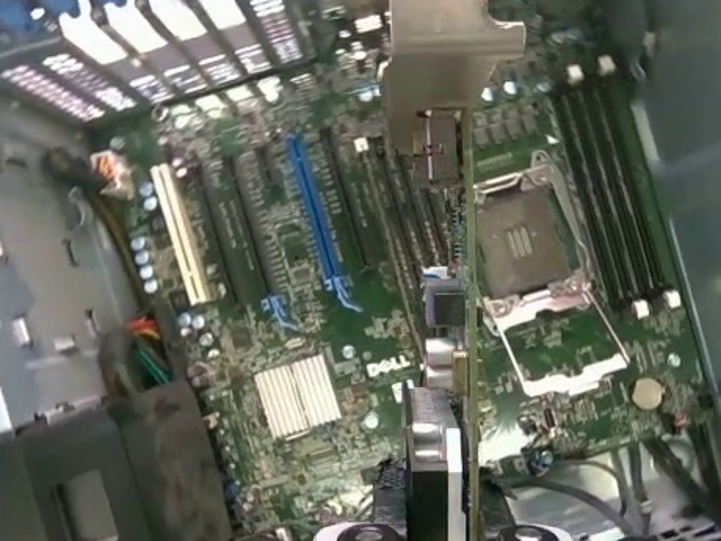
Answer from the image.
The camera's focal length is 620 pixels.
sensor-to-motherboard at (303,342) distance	38.6 centimetres.
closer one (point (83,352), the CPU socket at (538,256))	Point (83,352).
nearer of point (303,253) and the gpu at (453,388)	The gpu at (453,388).
